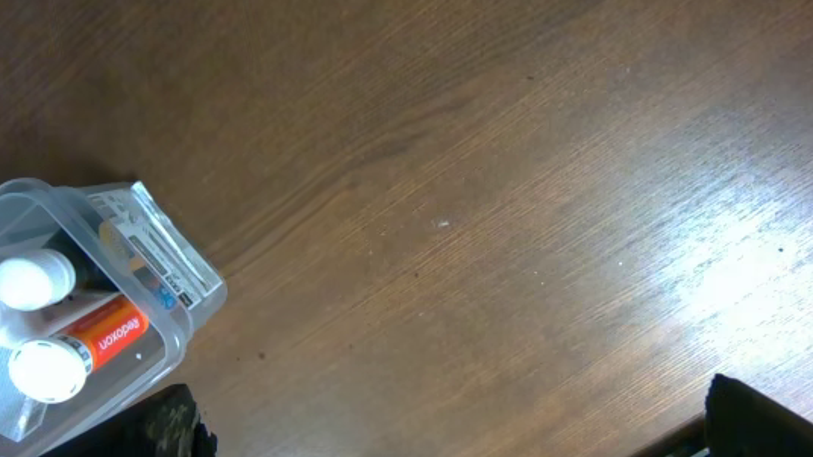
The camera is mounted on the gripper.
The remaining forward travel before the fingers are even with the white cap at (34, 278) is 146 mm.
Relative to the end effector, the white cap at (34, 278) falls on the left.
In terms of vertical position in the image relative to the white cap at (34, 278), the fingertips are further down.
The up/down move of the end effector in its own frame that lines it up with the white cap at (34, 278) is 56 mm down.
